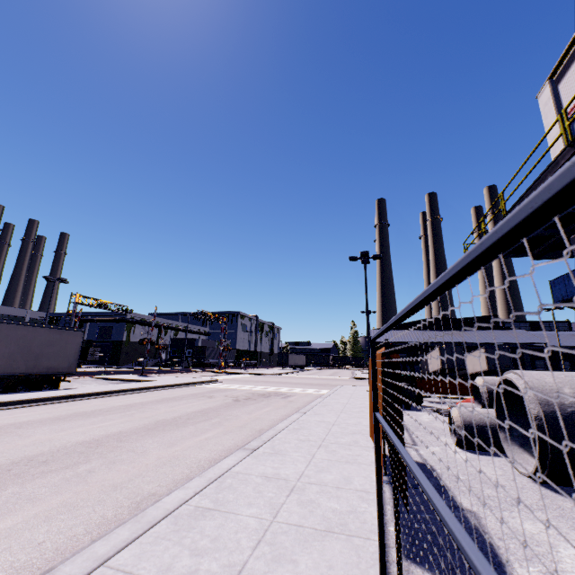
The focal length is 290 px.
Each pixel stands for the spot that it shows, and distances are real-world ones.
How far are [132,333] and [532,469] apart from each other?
65609 mm

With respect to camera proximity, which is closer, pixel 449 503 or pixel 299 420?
pixel 449 503

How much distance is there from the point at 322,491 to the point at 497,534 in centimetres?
222

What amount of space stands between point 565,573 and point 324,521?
2.46m

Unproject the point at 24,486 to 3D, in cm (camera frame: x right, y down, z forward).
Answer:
(-438, 332, 480)

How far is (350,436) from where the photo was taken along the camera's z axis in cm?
765

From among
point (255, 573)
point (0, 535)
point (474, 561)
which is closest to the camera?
point (474, 561)

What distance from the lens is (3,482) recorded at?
4.94m

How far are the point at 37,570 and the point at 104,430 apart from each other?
640cm

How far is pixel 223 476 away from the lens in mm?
4770

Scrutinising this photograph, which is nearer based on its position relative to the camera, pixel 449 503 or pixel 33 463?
pixel 449 503

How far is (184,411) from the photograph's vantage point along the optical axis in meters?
11.9

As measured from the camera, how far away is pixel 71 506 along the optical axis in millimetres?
4215

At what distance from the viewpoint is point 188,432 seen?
8586 millimetres

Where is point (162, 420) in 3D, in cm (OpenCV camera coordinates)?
(-439, 467, 1006)

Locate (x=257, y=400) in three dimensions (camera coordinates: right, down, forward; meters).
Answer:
(-1.67, 6.27, 15.98)

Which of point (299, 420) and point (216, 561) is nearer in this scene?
point (216, 561)

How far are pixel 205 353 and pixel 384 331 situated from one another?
5527 cm

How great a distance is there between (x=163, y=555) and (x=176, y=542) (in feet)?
0.74

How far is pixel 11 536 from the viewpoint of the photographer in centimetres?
347

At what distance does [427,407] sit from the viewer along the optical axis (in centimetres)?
1430

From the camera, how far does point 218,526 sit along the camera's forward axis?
131 inches

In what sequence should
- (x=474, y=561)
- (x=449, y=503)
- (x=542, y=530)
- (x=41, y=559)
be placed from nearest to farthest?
(x=474, y=561)
(x=41, y=559)
(x=542, y=530)
(x=449, y=503)
